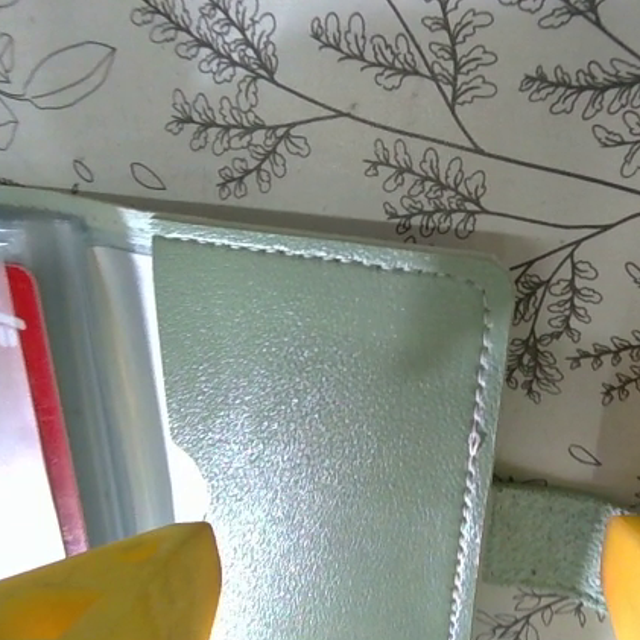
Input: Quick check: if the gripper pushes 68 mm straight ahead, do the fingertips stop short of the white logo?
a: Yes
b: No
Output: b
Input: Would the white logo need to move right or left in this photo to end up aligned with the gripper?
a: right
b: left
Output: a
